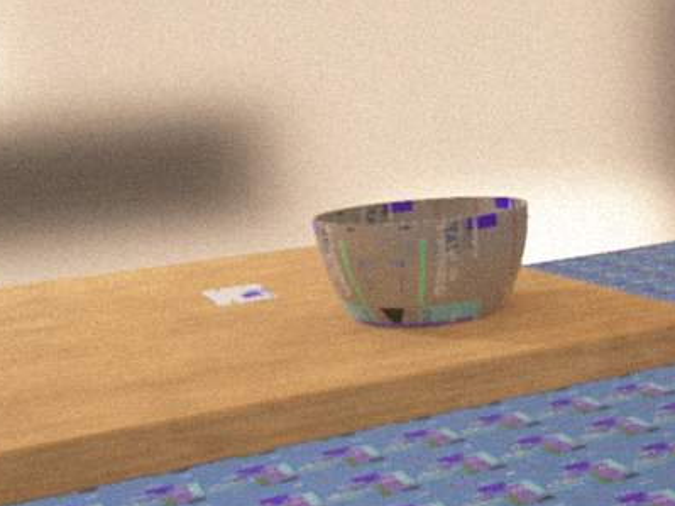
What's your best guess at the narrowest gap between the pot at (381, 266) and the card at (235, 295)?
About 0.099m.
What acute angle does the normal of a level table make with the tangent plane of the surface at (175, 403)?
About 90 degrees.
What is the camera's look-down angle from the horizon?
About 8 degrees.
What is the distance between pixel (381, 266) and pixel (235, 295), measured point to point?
About 0.254m.
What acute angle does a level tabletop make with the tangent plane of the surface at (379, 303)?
About 64 degrees.
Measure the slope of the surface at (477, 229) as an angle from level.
About 87 degrees.
